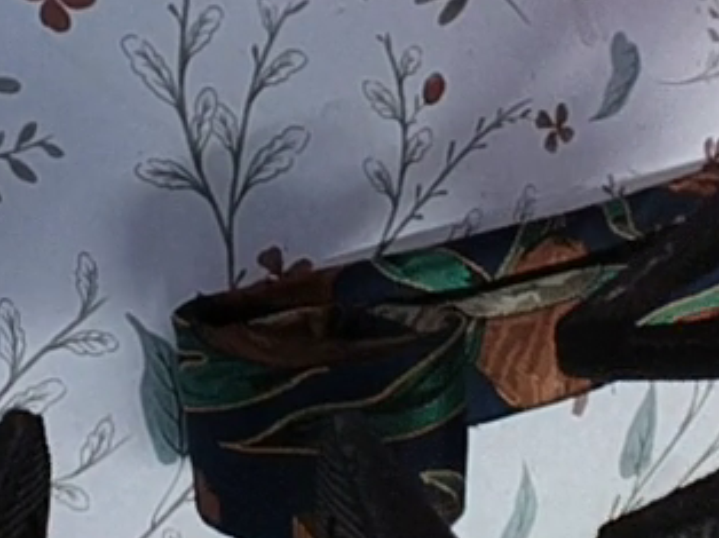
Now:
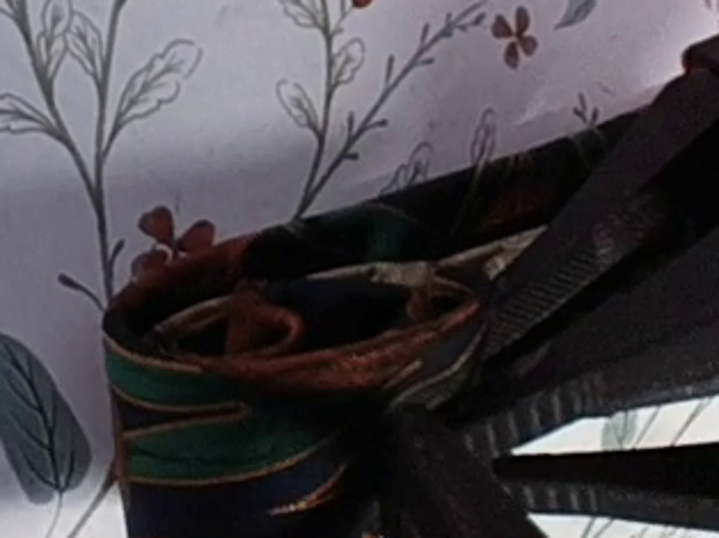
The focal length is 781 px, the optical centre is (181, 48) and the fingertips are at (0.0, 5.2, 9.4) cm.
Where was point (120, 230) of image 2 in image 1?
[243, 262]
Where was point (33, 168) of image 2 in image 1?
[184, 214]
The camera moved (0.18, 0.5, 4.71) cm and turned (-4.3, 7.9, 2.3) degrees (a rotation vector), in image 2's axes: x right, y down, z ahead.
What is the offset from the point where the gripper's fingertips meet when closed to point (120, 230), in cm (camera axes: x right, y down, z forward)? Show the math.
In image 1: (243, 262)
Lens distortion: too large to triangulate
Depth by eye ≈ 12.1 cm
Right of the camera = (x − centre x) × depth / focal length = (120 − 181) × 12.1 / 781 = -0.9 cm
Down from the camera = (y − centre y) × depth / focal length = (230 − 48) × 12.1 / 781 = 2.8 cm
Offset = (right, down, depth) − fingertips = (-0.9, 2.8, 12.1) − (0.0, 5.2, 9.4) = (-0.9, -2.4, 2.7) cm
If I closed now, would that point be between the fingertips? no
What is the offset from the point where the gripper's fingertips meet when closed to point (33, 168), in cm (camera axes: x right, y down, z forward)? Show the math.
In image 1: (184, 214)
Lens distortion: small
Without the rotation = (184, 214) rotated by (4.3, -7.9, -2.3) degrees = (82, 157)
Shift in x = 82 − 33 = 49 px
Pixels from centre = 82 − 181 = -99 px
Depth = (focal length × move right − pixels from centre × move ahead) / shift = (781 × 0.18 − (-99) × 4.71) / 49 = (140.58 − (-466.29)) / 49 = 606.87 / 49 = 12.4 cm
Right of the camera = (x − centre x) × depth / focal length = (33 − 181) × 12.4 / 781 = -2.3 cm
Down from the camera = (y − centre y) × depth / focal length = (168 − 48) × 12.4 / 781 = 1.9 cm
Offset = (right, down, depth) − fingertips = (-2.3, 1.9, 12.4) − (0.0, 5.2, 9.4) = (-2.3, -3.3, 3.0) cm
If I closed now, would that point be between the fingertips? no
